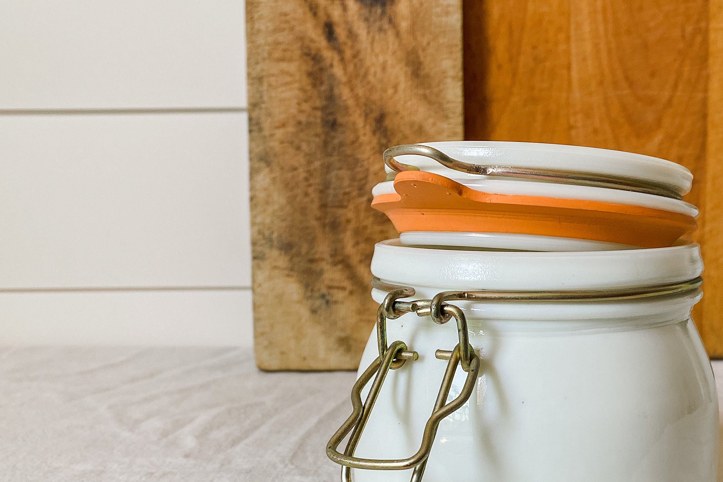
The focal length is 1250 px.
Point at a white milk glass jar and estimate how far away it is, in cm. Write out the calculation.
Pixel: (535, 413)
Endpoints: (335, 435), (714, 410)
Apparent size = √((714 − 335)² + (435 − 410)²) = 380 px
Physical size ≈ 10.9 cm
Distance = focal length × physical size / apparent size = 1250 × 10.9 / 380 = 35.9 cm
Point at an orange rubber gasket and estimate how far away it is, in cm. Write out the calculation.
Pixel: (523, 213)
Endpoints: (373, 199), (691, 230)
Apparent size = √((691 − 373)² + (230 − 199)²) = 320 px
Physical size ≈ 9.2 cm
Distance = focal length × physical size / apparent size = 1250 × 9.2 / 320 = 35.9 cm
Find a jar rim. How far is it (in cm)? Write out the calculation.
Pixel: (534, 267)
Endpoints: (370, 267), (702, 267)
Apparent size = 702 − 370 = 332 px
Physical size ≈ 9.4 cm
Distance = focal length × physical size / apparent size = 1250 × 9.4 / 332 = 35.4 cm
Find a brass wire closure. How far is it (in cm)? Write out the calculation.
Pixel: (455, 358)
Endpoints: (325, 446), (701, 278)
Apparent size = √((701 − 325)² + (446 − 278)²) = 412 px
Physical size ≈ 11.6 cm
Distance = focal length × physical size / apparent size = 1250 × 11.6 / 412 = 35.2 cm
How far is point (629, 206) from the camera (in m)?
0.358
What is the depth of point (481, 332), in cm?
35.7
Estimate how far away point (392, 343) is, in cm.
36.8
